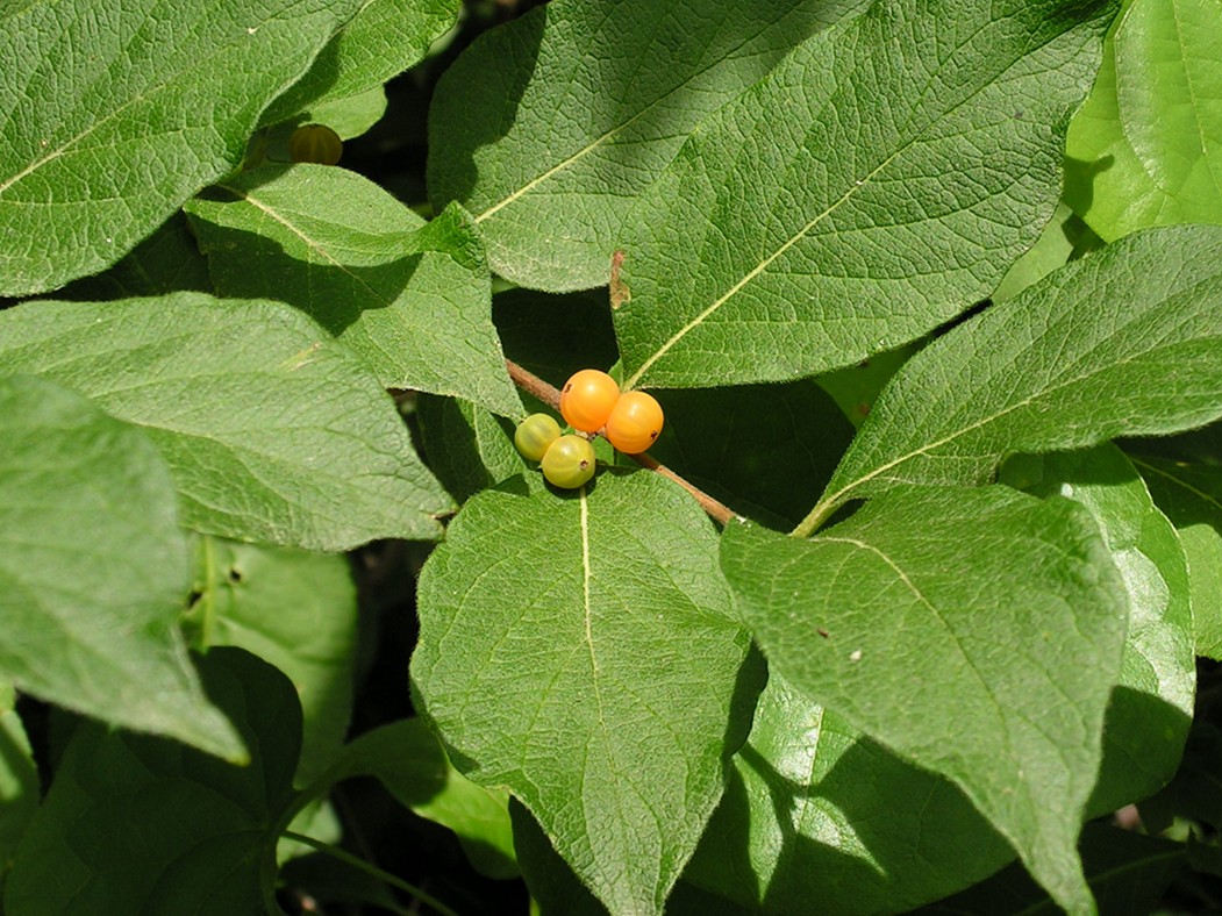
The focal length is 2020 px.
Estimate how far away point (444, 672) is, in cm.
18.8
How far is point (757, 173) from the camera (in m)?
0.212
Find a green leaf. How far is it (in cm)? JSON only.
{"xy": [856, 190], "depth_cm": 20.9}
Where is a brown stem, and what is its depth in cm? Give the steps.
Pixel: (643, 460)
Edges: (504, 363), (730, 519)
Span in pixels = √((730 − 504)² + (519 − 363)²) = 275 px
Real span ≈ 3.0 cm
Distance from the camera = focal length × real span ÷ span in pixels = 2020 × 3.0 ÷ 275 = 22.0 cm
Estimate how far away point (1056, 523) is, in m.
0.175
